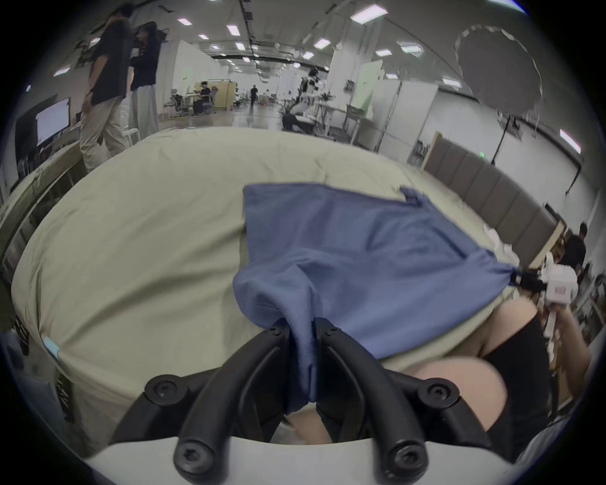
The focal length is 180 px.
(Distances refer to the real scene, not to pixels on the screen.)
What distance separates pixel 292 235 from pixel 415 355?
21.0 centimetres

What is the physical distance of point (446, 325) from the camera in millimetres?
151

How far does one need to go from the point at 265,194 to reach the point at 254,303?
0.670ft

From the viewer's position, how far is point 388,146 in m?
2.91

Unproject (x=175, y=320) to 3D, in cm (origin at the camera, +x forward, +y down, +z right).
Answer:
(13.6, 7.5, -12.4)

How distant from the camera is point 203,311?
151 mm

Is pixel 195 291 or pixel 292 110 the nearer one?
pixel 195 291

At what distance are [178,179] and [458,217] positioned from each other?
0.96m

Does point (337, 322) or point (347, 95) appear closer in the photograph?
point (337, 322)

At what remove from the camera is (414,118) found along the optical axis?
2.13 meters

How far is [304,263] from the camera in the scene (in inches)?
6.41

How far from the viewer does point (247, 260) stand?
21.0cm

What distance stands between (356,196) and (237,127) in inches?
34.25

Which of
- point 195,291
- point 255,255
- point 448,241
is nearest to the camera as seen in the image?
point 195,291

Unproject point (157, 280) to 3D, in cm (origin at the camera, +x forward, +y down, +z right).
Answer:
(15.7, 4.2, -16.4)

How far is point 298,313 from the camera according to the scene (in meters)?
0.10

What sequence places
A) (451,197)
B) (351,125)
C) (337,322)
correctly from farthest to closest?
(351,125)
(451,197)
(337,322)

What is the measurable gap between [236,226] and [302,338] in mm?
199

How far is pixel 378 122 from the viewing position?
3.05 metres

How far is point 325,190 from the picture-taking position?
12.76 inches

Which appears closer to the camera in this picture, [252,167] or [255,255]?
[255,255]

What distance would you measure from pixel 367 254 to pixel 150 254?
0.920 feet

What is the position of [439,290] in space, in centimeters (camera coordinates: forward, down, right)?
(18.4, 6.2, 17.6)
